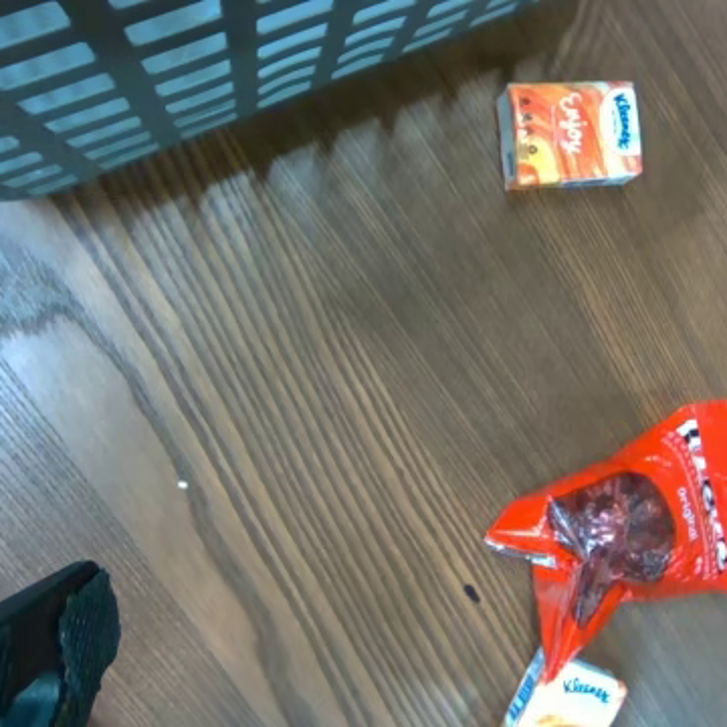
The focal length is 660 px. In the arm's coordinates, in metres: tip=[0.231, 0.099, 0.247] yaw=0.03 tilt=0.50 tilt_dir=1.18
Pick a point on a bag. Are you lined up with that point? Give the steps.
Bag: at (637, 532)
Where the gripper would land: (332, 427)
Error right in the image ≈ 0.154 m
Error up in the image ≈ -0.052 m
Image right, in the arm's axes = (cos(yaw), sin(yaw)) = (cos(0.03), sin(0.03)) = (1.000, 0.030)
Image up, in the arm's axes = (-sin(yaw), cos(yaw)) = (-0.030, 1.000)
Move = error right × image right + error up × image up = 0.154 × (1.000, 0.030) + (-0.052) × (-0.030, 1.000) = (0.156, -0.047) m
Goal = tip + move = (0.231, 0.099) + (0.156, -0.047) = (0.387, 0.052) m
Distance to move = √(0.156² + (-0.047)²) = 0.163 m
Lined up (within 0.02 m)? 0.163 ≥ 0.02, so no
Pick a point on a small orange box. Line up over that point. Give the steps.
Small orange box: at (570, 122)
Where the gripper would land: (332, 427)
Error right in the image ≈ 0.120 m
Error up in the image ≈ 0.162 m
Image right, in the arm's axes = (cos(yaw), sin(yaw)) = (cos(0.03), sin(0.03)) = (1.000, 0.030)
Image up, in the arm's axes = (-sin(yaw), cos(yaw)) = (-0.030, 1.000)
Move = error right × image right + error up × image up = 0.120 × (1.000, 0.030) + 0.162 × (-0.030, 1.000) = (0.115, 0.166) m
Goal = tip + move = (0.231, 0.099) + (0.115, 0.166) = (0.346, 0.265) m
Distance to move = √(0.115² + 0.166²) = 0.202 m
Lined up before moving (within 0.02 m)? 0.202 ≥ 0.02, so no
